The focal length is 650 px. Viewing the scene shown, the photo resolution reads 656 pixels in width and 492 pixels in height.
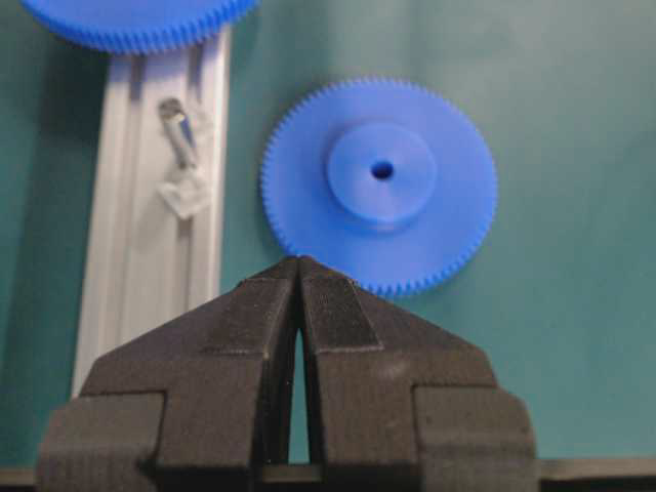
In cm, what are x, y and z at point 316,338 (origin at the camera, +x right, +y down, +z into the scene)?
(0.0, 1.6, 10.6)

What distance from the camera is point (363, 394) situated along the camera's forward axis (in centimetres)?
8.9

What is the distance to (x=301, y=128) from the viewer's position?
351mm

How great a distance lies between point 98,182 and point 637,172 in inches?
11.44

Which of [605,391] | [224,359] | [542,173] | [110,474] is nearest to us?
[110,474]

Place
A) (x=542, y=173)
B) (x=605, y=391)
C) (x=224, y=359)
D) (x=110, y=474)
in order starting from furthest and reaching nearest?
1. (x=542, y=173)
2. (x=605, y=391)
3. (x=224, y=359)
4. (x=110, y=474)

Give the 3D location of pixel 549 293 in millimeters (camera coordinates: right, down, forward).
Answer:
(121, 27, 338)

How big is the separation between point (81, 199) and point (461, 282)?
20.6 centimetres

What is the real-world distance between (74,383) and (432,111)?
0.23 meters

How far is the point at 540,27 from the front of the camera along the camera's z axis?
0.40 m

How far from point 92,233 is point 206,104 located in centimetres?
8.9

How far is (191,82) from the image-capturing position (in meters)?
0.35

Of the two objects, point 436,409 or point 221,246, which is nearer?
point 436,409

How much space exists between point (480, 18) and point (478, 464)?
0.37 m

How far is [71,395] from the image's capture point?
1.025 ft

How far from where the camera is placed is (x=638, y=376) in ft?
1.06

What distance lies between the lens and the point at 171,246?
1.036ft

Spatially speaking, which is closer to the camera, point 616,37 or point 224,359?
point 224,359

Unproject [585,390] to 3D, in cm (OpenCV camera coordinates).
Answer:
(13.3, 7.3, 32.1)

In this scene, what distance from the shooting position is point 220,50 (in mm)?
354

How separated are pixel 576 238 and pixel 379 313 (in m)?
0.27

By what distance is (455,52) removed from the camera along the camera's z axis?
1.276 ft

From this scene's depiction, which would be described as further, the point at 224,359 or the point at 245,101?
the point at 245,101
